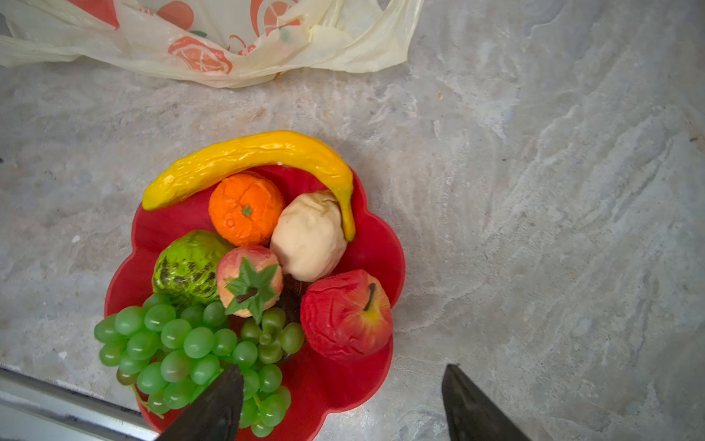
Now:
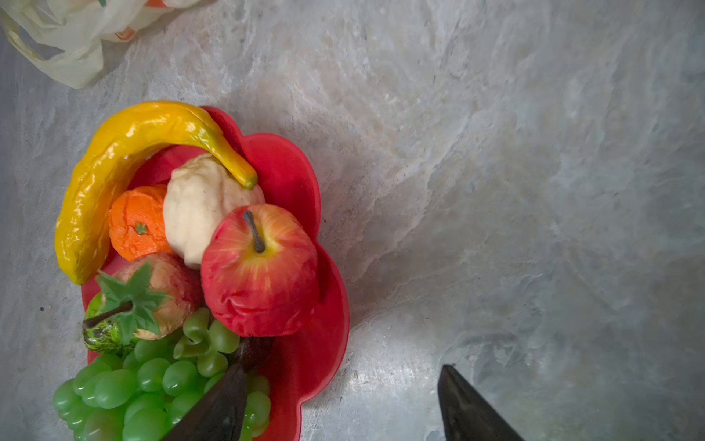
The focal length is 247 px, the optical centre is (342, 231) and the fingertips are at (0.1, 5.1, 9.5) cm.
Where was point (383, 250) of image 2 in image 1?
[399, 328]
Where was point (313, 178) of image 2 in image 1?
[403, 270]
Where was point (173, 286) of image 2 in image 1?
[277, 286]
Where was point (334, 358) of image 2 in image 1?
[364, 393]
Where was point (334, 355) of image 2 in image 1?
[365, 391]
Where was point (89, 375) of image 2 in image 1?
[164, 314]
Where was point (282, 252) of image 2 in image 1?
[382, 321]
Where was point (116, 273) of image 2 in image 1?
[250, 259]
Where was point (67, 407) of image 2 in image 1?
[131, 331]
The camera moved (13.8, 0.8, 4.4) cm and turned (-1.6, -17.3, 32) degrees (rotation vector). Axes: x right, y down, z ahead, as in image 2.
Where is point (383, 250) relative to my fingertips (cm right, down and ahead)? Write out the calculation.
Same point in image 1: (399, 328)
Lens distortion: small
Without the rotation = (399, 328) rotated by (1.6, 17.3, -32) degrees = (532, 261)
Disparity in x = 532 - 383 = 149 px
Pixels from centre = 532 - 342 = 190 px
Depth = (focal length × move right - pixels from centre × move ahead) / disparity = (247 × 13.8 - 190 × 4.4) / 149 = (3408.6 - 836) / 149 = 2572.6 / 149 = 17.3 cm
Right of the camera = (x - centre x) × depth / focal length = (383 - 342) × 17.3 / 247 = 2.9 cm
Down from the camera = (y - centre y) × depth / focal length = (250 - 231) × 17.3 / 247 = 1.3 cm
From the fingertips = (right, down, depth) - fingertips = (2.9, 1.3, 17.3) - (0.1, 5.1, 9.5) = (2.8, -3.8, 7.8) cm
Would closing now pinch that exact spot? no
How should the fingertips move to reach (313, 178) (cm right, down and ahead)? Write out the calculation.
Same point in image 1: (403, 270)
Lens distortion: small
Without the rotation = (403, 270) rotated by (1.6, 17.3, -32) degrees = (499, 202)
Disparity in x = 499 - 313 = 186 px
Pixels from centre = 499 - 342 = 157 px
Depth = (focal length × move right - pixels from centre × move ahead) / disparity = (247 × 13.8 - 157 × 4.4) / 186 = (3408.6 - 690.8) / 186 = 2717.8 / 186 = 14.6 cm
Right of the camera ≈ -1.7 cm
Down from the camera ≈ -2.9 cm
From the fingertips = (right, down, depth) - fingertips = (-1.7, -2.9, 14.6) - (0.1, 5.1, 9.5) = (-1.8, -8.0, 5.1) cm
Would closing now pinch that exact spot? no
